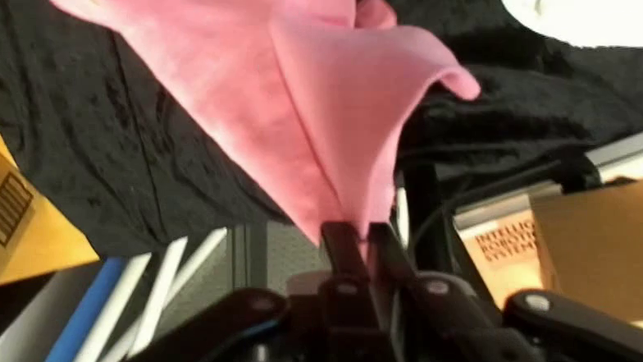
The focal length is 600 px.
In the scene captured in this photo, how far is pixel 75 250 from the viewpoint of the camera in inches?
26.46

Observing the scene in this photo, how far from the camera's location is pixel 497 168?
0.561m

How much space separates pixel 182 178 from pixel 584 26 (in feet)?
1.224

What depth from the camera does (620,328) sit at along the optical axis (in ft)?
0.400

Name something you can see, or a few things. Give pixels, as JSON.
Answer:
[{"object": "pink cloth", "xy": [222, 20]}]

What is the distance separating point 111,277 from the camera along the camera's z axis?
1463 millimetres

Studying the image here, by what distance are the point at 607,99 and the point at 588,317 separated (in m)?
0.455

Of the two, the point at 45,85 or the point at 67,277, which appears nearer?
the point at 45,85

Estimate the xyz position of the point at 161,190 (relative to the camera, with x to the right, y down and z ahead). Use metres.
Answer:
(-0.167, 0.009, 0.611)

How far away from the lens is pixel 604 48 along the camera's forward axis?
0.501 m

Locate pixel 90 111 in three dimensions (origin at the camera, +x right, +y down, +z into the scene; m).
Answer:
(-0.219, -0.066, 0.550)

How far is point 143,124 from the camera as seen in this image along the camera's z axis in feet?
1.832

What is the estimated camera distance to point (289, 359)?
12.1 centimetres

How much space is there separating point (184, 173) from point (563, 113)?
13.71 inches

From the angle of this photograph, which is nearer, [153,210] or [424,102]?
[424,102]

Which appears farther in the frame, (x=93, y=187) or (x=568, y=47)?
(x=93, y=187)

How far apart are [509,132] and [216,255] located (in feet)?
3.464

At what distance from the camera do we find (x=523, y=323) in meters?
0.126
